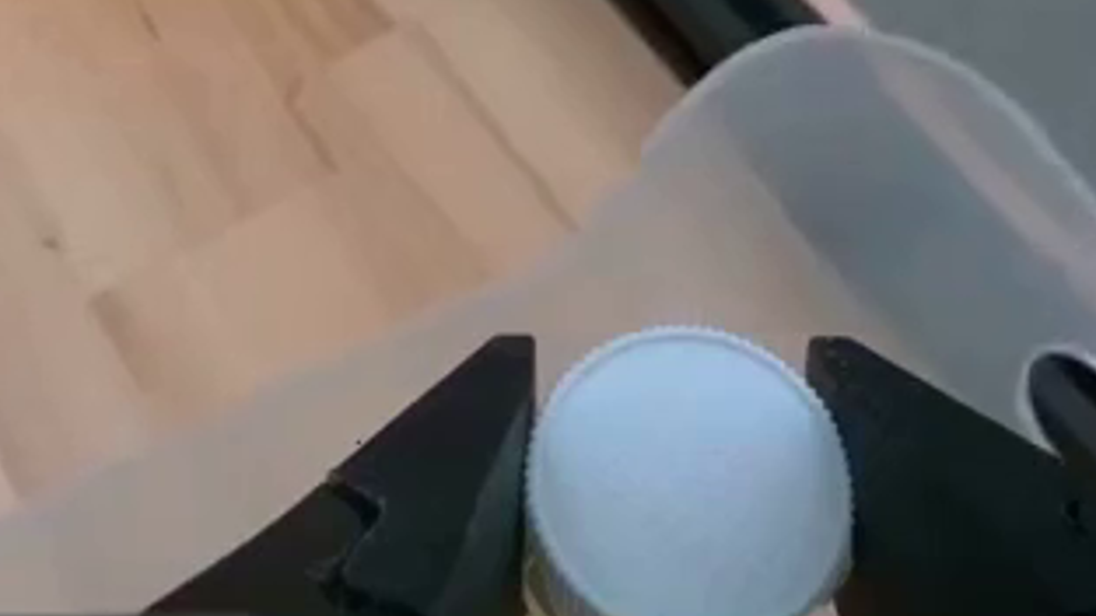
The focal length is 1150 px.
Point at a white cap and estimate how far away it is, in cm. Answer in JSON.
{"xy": [691, 470], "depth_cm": 8.8}
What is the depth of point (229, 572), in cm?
6.3
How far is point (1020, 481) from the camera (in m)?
0.075
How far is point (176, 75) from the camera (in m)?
0.207
